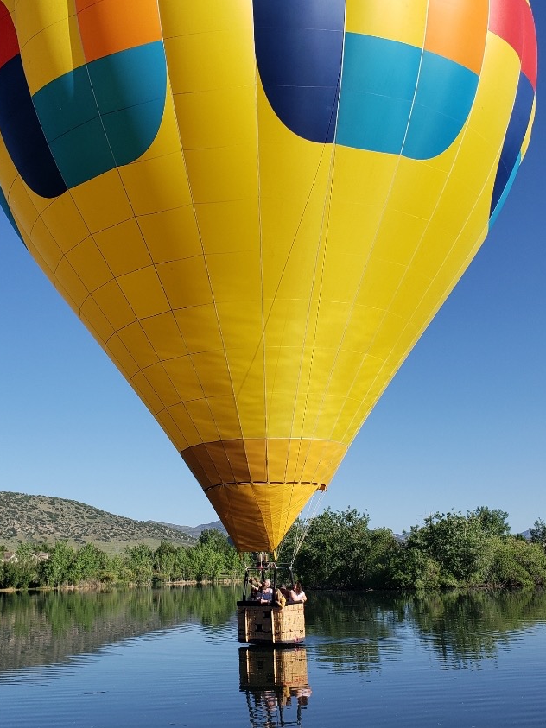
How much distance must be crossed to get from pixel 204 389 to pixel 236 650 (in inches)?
332

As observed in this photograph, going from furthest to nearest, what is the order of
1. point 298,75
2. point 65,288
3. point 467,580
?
point 467,580 → point 65,288 → point 298,75

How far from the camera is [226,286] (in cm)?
977

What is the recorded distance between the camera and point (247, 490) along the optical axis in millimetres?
10613

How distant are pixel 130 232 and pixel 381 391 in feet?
14.2

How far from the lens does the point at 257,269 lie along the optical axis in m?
9.72

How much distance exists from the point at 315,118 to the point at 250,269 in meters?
2.02

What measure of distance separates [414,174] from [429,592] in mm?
29383

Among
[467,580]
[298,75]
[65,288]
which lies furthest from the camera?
[467,580]

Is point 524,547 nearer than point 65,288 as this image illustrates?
No

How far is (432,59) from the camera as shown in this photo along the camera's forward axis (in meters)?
9.79

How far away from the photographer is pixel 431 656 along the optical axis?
1454 cm

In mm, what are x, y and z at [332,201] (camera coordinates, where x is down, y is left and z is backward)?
(-2054, -746, -9687)

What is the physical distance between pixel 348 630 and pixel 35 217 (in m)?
13.6

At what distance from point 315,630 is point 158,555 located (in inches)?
2122

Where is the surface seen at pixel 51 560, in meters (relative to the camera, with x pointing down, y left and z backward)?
(14.83, 16.80, -58.43)

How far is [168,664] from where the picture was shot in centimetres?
1481

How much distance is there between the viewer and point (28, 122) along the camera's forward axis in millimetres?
10270

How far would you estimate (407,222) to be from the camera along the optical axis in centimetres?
1026

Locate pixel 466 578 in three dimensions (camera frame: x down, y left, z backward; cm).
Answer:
(1046, -942, -3878)

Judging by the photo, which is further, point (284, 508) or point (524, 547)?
point (524, 547)

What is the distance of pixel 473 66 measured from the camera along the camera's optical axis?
33.6 ft
